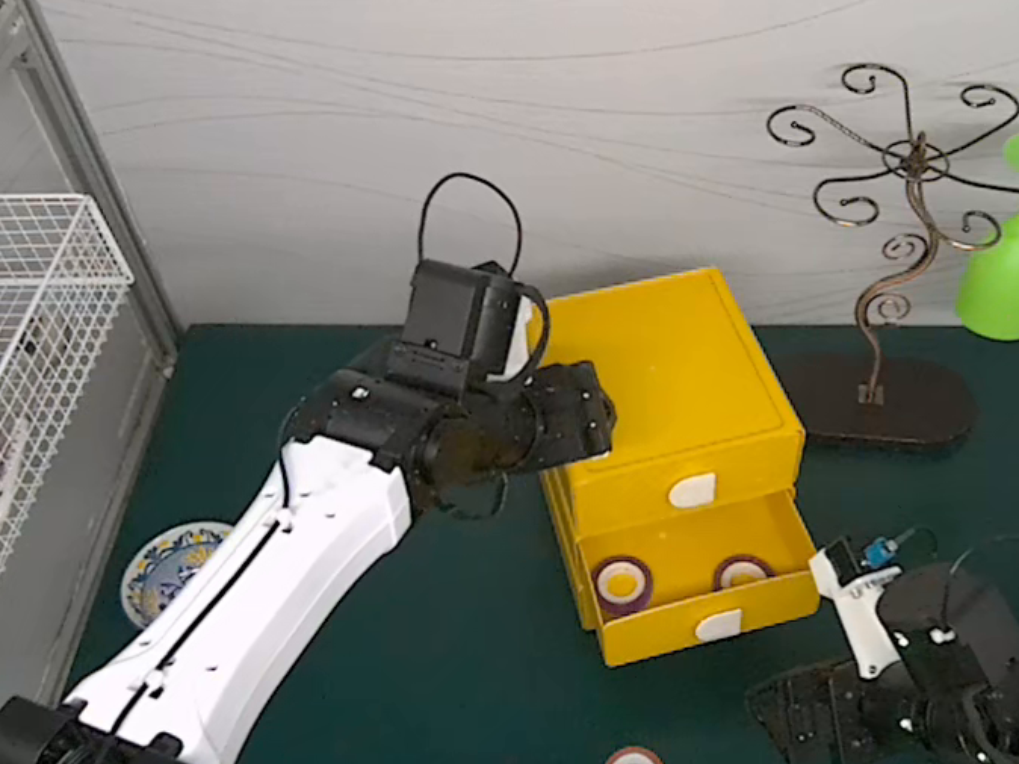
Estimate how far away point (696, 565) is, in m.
0.94
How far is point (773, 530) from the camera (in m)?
0.97
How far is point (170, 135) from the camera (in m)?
1.07
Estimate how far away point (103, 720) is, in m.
0.45
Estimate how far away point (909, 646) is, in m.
0.62
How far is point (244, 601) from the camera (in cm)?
50.0
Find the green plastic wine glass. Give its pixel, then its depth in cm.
(1004, 286), 97.5 cm
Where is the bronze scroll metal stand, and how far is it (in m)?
(865, 395), 1.154 m
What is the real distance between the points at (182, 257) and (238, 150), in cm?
16.0
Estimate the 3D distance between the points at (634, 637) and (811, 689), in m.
0.18
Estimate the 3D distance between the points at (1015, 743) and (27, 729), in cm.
48.5
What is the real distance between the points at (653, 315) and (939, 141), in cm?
28.6
